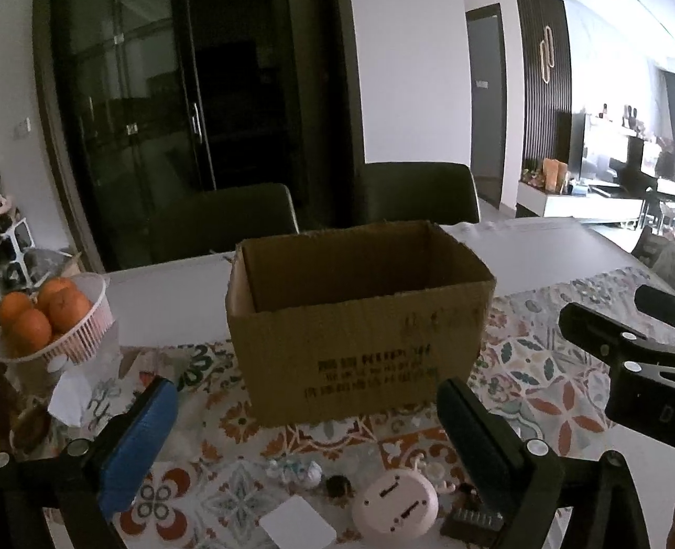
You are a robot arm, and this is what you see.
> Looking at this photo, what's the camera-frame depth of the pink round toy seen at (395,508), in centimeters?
20.1 centimeters.
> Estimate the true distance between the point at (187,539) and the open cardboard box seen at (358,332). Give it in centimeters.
24.7 centimeters.
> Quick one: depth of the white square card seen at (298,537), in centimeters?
19.0 centimeters.
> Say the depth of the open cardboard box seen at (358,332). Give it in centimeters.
24.9 centimeters.
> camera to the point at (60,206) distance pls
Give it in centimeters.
118.7 centimeters.
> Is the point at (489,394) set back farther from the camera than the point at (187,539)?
Yep.
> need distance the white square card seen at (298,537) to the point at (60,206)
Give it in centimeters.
181.0 centimeters.
